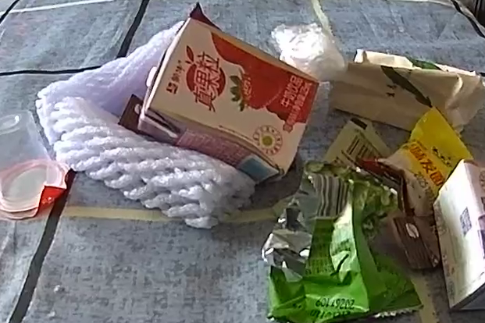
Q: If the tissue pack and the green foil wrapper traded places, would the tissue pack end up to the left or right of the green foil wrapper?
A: left
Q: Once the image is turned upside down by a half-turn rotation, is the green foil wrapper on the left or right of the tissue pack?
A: right
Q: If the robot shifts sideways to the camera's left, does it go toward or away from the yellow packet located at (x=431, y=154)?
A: away from
